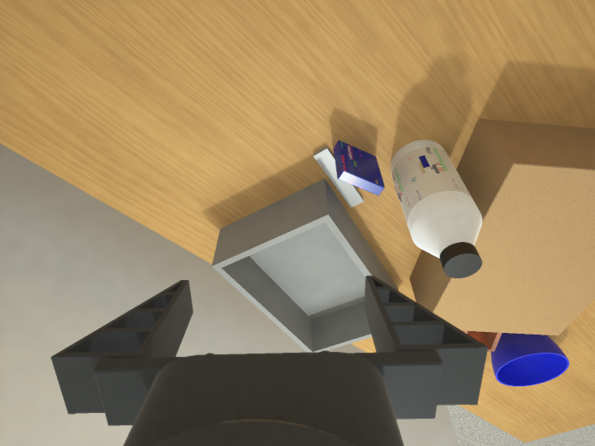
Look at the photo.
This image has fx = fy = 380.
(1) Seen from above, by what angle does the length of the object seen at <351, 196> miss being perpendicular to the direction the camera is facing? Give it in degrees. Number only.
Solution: 56
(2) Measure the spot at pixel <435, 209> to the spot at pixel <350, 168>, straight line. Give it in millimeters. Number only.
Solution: 88
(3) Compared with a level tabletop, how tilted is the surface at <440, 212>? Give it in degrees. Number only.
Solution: 59
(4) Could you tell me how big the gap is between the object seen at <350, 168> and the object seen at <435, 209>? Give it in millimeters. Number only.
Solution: 19
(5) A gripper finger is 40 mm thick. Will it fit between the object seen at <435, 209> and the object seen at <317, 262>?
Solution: yes
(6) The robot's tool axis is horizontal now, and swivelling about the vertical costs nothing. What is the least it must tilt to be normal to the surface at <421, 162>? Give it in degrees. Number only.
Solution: 0
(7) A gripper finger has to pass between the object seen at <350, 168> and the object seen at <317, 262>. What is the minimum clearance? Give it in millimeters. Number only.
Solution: 38
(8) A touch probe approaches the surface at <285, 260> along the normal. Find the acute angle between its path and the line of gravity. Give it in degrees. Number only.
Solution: 0
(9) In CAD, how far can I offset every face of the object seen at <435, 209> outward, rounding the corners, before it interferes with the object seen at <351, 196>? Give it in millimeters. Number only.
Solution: 41
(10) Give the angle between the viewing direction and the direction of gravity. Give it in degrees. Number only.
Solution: 41
